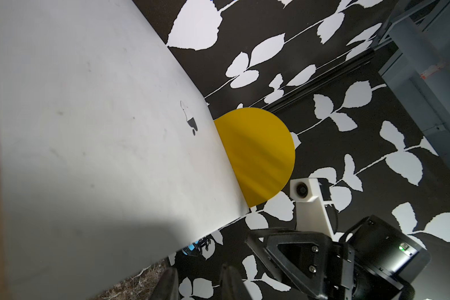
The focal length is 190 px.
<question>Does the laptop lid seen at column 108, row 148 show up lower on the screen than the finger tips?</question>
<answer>No.</answer>
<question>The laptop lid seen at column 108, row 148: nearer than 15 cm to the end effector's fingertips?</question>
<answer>Yes.</answer>
